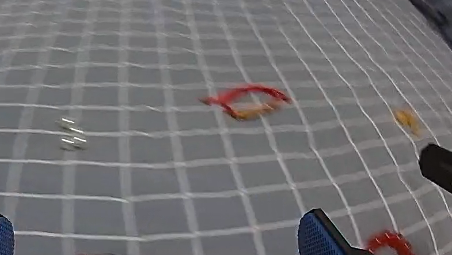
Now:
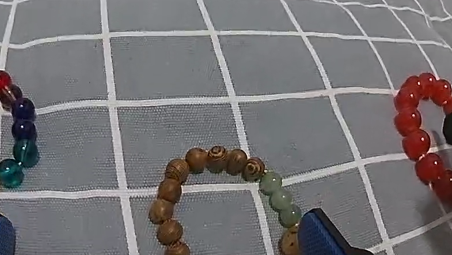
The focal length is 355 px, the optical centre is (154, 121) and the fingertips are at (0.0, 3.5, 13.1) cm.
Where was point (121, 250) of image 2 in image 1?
out of view
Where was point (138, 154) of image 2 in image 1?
out of view
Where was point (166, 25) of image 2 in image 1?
[227, 224]
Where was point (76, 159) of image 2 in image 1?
out of view
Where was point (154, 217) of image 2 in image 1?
out of view
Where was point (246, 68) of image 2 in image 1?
[273, 251]
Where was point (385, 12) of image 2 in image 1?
[366, 180]
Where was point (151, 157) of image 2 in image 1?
out of view
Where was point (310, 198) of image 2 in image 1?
out of view
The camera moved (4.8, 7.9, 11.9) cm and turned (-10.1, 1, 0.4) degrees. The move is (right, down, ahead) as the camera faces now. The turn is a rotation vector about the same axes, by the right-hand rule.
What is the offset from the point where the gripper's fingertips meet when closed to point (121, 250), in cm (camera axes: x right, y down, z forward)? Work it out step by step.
Same point in image 1: out of view, so can't triangulate
Depth by eye ~ 11.3 cm
Right of the camera ~ -1.1 cm
Down from the camera ~ 4.3 cm
From the fingertips = (right, down, depth) - fingertips = (-1.1, 4.3, 11.3) - (0.0, 3.5, 13.1) = (-1.1, 0.8, -1.8) cm
Would the fingertips close on that exact spot? yes
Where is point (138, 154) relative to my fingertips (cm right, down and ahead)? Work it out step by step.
Same point in image 1: out of view, so can't triangulate
Depth by eye ~ 13.1 cm
Right of the camera = (x - centre x) * depth / focal length = (138 - 154) * 13.1 / 355 = -0.6 cm
Down from the camera = (y - centre y) * depth / focal length = (154 - 121) * 13.1 / 355 = 1.2 cm
From the fingertips = (right, down, depth) - fingertips = (-0.6, 1.2, 13.1) - (0.0, 3.5, 13.1) = (-0.6, -2.3, 0.0) cm
Would the fingertips close on that exact spot? no
